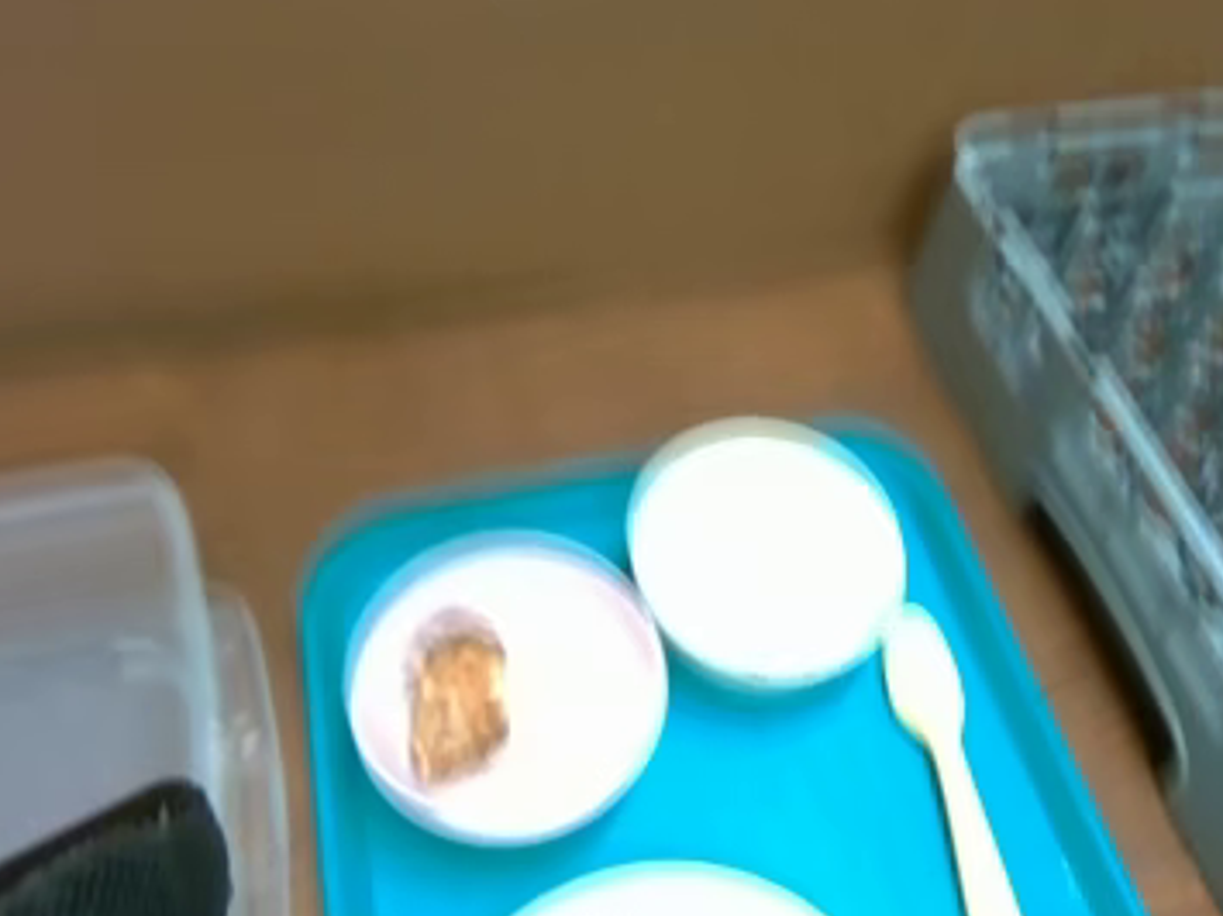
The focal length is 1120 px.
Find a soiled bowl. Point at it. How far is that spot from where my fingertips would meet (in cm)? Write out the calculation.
Where the fingertips would meet: pixel (750, 841), depth ≈ 9.5 cm
Soiled bowl: pixel (525, 583), depth ≈ 46.9 cm
Ahead = object depth − fingertip depth = 46.9 − 9.5 = 37.4 cm
Right of the fingertips ≈ -9.8 cm
Down from the fingertips ≈ 2.4 cm
Total distance = √(ahead² + right² + down²) = √(37.4² + (-9.8)² + 2.4²) = 38.7 cm
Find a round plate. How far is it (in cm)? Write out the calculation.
Location: (763, 514)
Edges: (632, 554), (904, 554)
Size in pixels = 904 − 632 = 272 px
Actual size ≈ 12.0 cm
Distance = focal length × actual size / size in pixels = 1120 × 12.0 / 272 = 49.4 cm
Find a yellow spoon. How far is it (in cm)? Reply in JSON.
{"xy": [914, 649], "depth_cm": 50.3}
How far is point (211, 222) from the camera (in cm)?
51.1
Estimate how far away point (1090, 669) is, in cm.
52.4
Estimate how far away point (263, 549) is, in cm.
50.3
